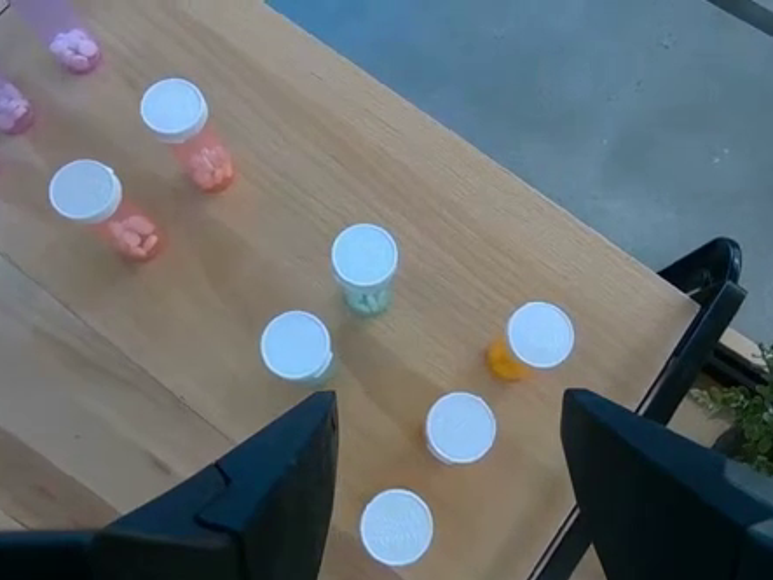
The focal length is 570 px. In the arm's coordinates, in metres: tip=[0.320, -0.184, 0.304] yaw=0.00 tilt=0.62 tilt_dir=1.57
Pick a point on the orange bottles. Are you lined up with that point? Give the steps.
Orange bottles: pixel (459, 428)
Going straight down, the gripper lands at: (433, 438)
Error right in the picture ≈ 0.010 m
Error up in the picture ≈ 0.004 m
Picture right, in the arm's axes = (cos(yaw), sin(yaw)) = (cos(0.00), sin(0.00)) = (1.000, 0.000)
Picture up, in the arm's axes = (-sin(yaw), cos(yaw)) = (0.000, 1.000)
Move = error right × picture right + error up × picture up = 0.010 × (1.000, 0.000) + 0.004 × (0.000, 1.000) = (0.010, 0.004) m
New position = tip + move = (0.320, -0.184) + (0.010, 0.004) = (0.330, -0.180) m
Length of the move = √(0.010² + 0.004²) = 0.011 m
Lined up (within 0.02 m)? 0.011 < 0.02, so yes
